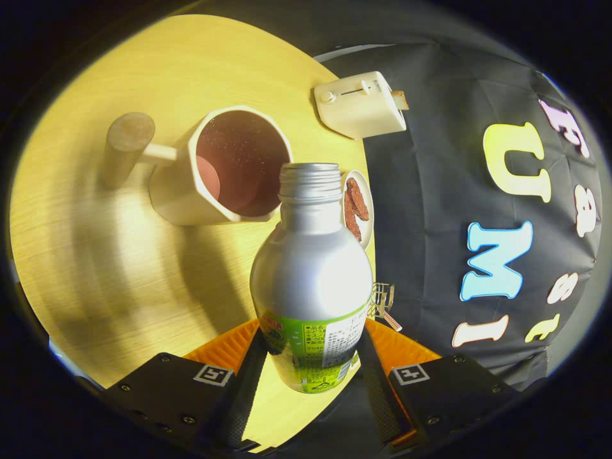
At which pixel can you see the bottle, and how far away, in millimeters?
[310, 273], 82 millimeters

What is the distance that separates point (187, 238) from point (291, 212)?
0.511 feet

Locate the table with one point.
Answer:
(90,255)

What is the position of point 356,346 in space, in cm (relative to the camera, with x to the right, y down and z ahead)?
(3.2, 8.7, 11.3)

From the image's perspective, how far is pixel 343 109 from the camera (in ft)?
1.170

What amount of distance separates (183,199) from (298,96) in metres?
0.400

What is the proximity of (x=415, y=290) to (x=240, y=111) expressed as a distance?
82.2cm

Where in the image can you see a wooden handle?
(123, 150)

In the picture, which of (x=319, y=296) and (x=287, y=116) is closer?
(x=319, y=296)

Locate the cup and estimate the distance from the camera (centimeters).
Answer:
(222, 169), 19.7 centimeters

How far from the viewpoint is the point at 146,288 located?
14.8 cm

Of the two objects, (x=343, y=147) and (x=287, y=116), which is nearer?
(x=287, y=116)

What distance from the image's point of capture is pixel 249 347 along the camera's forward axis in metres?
0.097

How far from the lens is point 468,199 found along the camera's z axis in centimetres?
55.0

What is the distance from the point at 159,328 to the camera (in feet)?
0.483

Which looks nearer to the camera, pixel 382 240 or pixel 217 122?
pixel 217 122

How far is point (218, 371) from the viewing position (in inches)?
2.51

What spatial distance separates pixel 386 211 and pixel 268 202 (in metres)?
0.652

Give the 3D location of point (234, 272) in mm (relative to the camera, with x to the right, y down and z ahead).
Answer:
(-85, 57, 232)

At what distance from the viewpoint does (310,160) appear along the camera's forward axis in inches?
14.85

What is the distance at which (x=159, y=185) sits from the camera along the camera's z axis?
0.130 m
